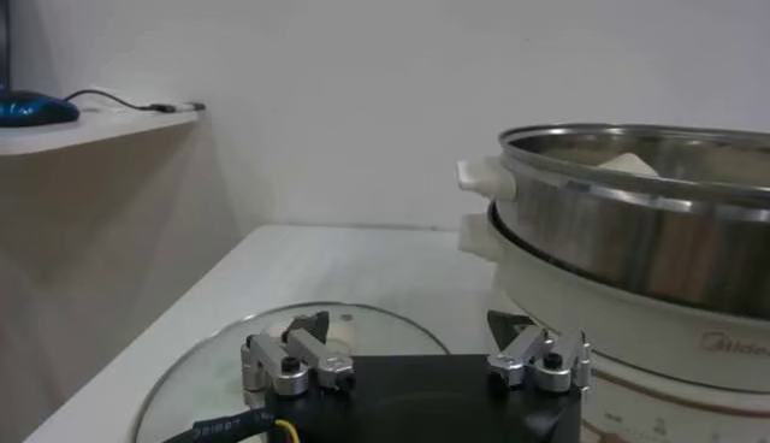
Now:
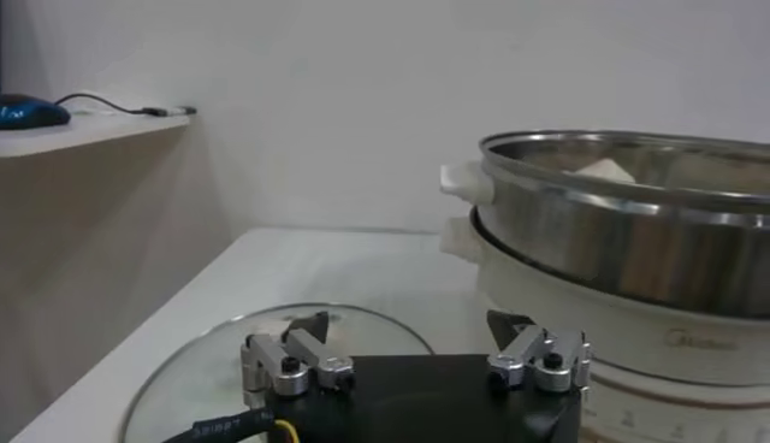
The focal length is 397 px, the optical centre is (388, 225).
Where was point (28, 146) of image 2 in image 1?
[36, 143]
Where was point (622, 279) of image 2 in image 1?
[651, 279]
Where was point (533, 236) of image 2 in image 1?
[556, 234]
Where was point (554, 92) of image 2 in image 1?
[569, 84]
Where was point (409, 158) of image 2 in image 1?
[420, 153]
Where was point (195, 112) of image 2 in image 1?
[204, 108]
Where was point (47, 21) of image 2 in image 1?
[55, 17]
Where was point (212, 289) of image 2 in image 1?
[222, 287]
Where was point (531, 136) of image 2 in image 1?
[551, 130]
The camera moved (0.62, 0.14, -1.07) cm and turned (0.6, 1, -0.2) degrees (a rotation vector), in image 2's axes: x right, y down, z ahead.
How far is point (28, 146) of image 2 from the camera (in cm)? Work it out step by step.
In image 1: (36, 143)
Lens distortion: small
With the camera's turn undone = (36, 143) rotated by (-0.6, -1, 0.2) degrees = (24, 145)
Disparity in x = 24 - 28 = -4 px, too small to triangulate
Depth: about 42.1 cm
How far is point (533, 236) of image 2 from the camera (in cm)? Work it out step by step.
In image 1: (556, 234)
Lens distortion: small
With the camera's turn undone = (556, 234) rotated by (-0.6, -1, 0.2) degrees = (548, 239)
Disparity in x = 548 - 533 = 15 px
Pixels from centre = 548 - 388 = 160 px
Depth = (focal length * move right - pixels from centre * move ahead) / disparity = (397 * 0.62 - 160 * (-1.07)) / 15 = (246.14 - (-171.2)) / 15 = 417.34 / 15 = 27.8 cm
